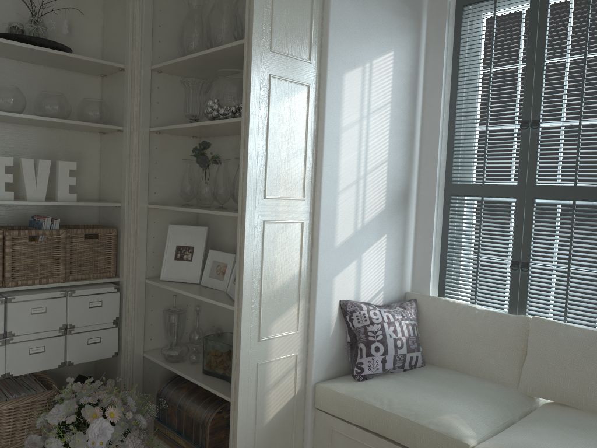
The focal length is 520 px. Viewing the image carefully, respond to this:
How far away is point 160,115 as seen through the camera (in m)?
2.82

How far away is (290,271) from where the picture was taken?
7.57ft

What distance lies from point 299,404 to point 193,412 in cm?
51

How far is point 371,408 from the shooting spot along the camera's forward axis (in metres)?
2.18

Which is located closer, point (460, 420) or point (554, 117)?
point (460, 420)

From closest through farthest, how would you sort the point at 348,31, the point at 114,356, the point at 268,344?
the point at 268,344, the point at 348,31, the point at 114,356

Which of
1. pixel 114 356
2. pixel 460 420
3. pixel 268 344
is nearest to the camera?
pixel 460 420

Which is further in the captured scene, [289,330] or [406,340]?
[406,340]

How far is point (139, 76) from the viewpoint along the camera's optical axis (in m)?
2.74

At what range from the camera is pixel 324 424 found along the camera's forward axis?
2.39 meters

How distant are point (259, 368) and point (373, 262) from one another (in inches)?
32.9

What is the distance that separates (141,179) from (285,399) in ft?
4.44

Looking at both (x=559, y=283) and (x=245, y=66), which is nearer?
(x=245, y=66)

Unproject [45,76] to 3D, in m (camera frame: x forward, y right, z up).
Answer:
(2.79, -1.36, 0.79)

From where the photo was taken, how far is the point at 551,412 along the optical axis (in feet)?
7.05

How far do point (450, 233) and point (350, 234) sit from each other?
60 centimetres

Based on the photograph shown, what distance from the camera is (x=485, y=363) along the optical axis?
2450 mm

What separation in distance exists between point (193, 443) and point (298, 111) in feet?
5.30

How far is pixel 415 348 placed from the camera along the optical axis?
257cm

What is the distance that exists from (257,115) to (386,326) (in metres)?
1.18

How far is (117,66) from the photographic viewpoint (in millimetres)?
2719

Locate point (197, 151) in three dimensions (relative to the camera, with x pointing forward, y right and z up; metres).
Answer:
(2.69, -0.53, 0.37)

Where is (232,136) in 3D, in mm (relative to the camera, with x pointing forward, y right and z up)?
(2787, -354, 470)
